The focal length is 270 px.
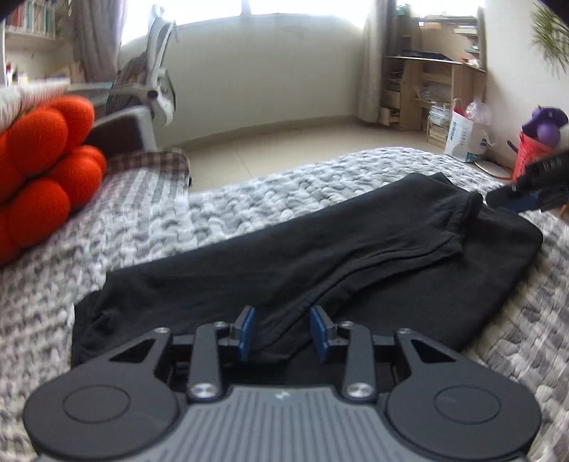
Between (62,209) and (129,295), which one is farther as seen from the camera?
(62,209)

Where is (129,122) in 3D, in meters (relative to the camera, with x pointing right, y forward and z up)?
(-0.382, 0.528, 0.320)

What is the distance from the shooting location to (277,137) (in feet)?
6.566

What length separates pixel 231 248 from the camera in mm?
204

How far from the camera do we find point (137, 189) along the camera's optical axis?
46.7 centimetres

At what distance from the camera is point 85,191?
0.386 m

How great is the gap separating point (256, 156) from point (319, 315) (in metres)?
1.694

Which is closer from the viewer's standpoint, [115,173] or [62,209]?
[62,209]

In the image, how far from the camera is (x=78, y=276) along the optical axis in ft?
0.738

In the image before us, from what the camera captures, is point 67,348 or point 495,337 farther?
point 67,348

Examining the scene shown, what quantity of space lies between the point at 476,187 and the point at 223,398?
40.1cm

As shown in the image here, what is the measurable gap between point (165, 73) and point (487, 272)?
1575 millimetres

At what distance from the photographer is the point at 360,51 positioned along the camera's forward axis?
187.3 centimetres

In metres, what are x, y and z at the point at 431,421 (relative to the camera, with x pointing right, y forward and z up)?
(0.033, 0.043, -0.038)

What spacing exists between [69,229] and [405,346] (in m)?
0.478

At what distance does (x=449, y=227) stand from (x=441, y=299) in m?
0.082

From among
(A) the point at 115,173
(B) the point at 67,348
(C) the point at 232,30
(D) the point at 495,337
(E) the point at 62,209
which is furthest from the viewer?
(C) the point at 232,30

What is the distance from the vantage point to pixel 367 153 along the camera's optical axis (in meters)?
0.426

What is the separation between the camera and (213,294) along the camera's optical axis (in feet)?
0.573

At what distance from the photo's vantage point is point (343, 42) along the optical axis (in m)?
1.792

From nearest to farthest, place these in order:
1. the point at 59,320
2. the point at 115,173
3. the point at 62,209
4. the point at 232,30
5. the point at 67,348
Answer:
the point at 67,348 → the point at 59,320 → the point at 62,209 → the point at 115,173 → the point at 232,30

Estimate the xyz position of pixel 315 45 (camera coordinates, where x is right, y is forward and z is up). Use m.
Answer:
(0.293, 1.776, 1.767)

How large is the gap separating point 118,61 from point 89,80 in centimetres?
27.2
